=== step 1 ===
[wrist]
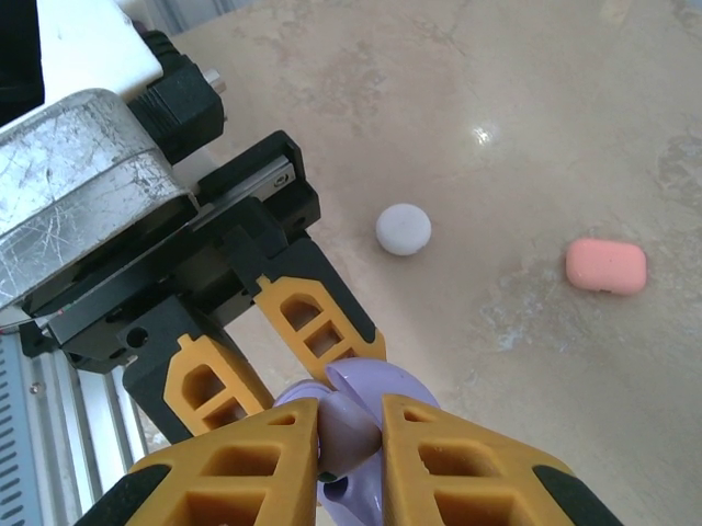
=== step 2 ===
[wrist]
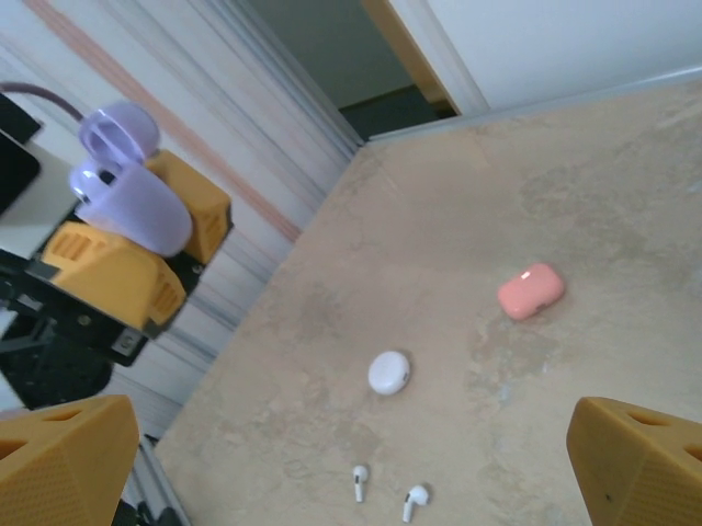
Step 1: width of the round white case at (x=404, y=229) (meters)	0.050
